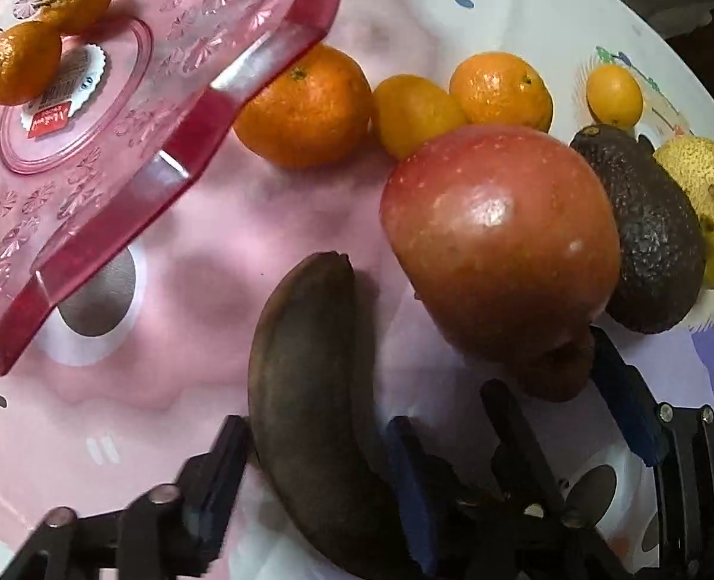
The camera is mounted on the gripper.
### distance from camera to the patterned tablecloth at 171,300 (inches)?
About 3.9 in.

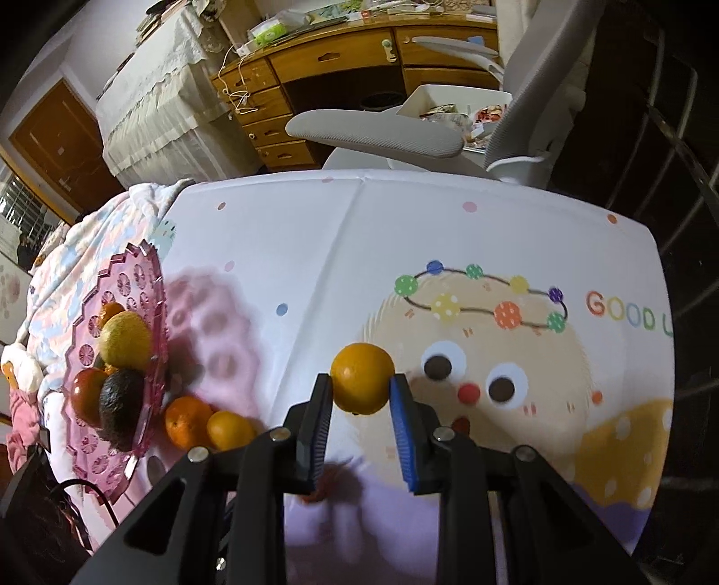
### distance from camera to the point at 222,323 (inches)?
About 8.9 in.

